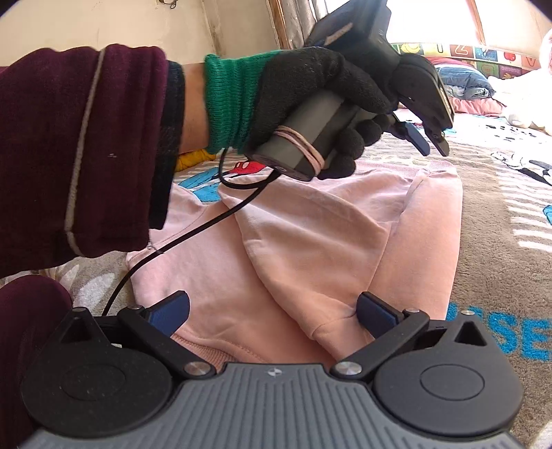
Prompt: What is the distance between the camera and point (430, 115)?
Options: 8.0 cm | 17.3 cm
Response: 17.3 cm

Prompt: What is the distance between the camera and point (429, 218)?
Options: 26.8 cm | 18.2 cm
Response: 18.2 cm

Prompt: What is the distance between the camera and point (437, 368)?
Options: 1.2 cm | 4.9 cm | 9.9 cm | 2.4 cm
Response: 4.9 cm

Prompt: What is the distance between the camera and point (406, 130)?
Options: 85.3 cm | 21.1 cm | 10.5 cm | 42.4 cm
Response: 21.1 cm

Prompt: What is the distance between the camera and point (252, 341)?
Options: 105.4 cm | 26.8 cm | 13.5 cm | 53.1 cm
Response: 13.5 cm

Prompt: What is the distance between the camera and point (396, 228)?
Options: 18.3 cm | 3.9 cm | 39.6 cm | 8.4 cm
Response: 18.3 cm

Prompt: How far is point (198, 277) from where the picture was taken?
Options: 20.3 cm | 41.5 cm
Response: 20.3 cm

